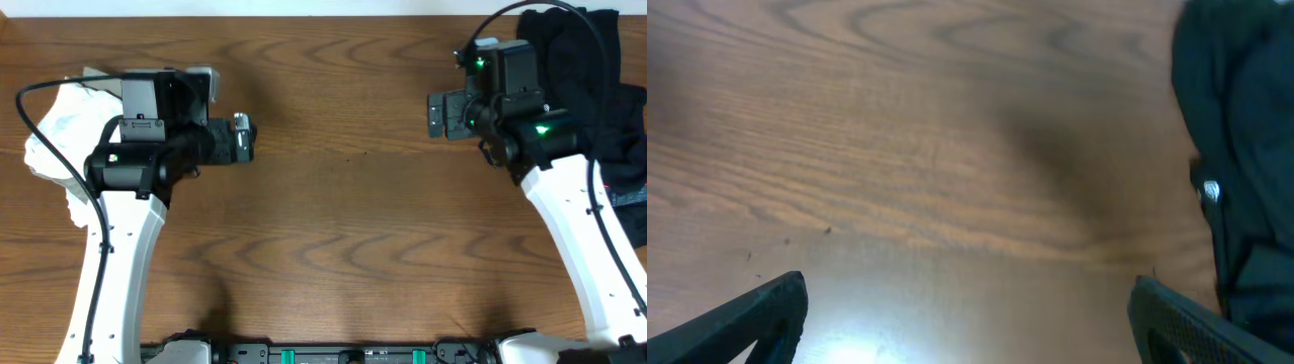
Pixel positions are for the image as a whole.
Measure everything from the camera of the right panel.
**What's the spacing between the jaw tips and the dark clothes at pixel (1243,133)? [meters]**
About 0.362 metres

